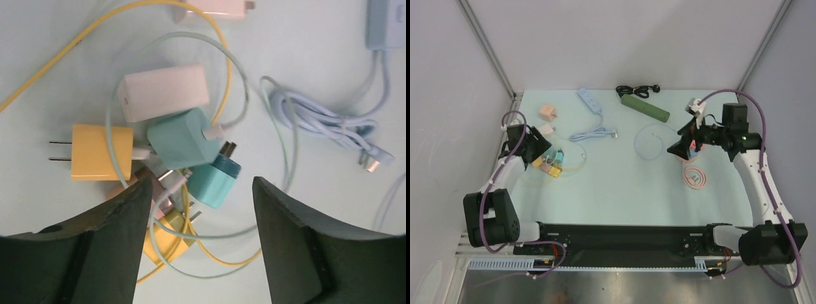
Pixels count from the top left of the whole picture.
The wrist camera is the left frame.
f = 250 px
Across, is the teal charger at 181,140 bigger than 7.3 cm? Nope.
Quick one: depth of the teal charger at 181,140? 18.2 cm.
